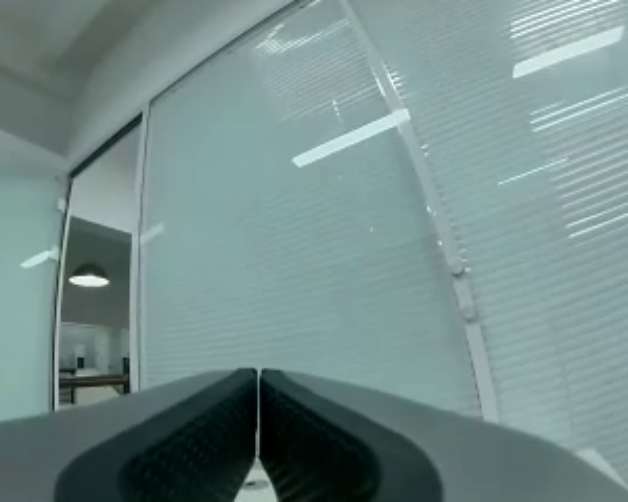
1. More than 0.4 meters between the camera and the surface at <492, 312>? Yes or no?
Yes.
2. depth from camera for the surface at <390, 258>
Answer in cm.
Approximately 77.0 centimeters.
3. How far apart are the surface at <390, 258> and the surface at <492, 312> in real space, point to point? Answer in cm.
Approximately 25.9 centimeters.
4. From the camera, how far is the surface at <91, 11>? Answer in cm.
Approximately 155.6 centimeters.
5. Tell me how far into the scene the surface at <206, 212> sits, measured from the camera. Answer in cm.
Approximately 106.9 centimeters.
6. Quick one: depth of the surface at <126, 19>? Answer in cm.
Approximately 180.7 centimeters.
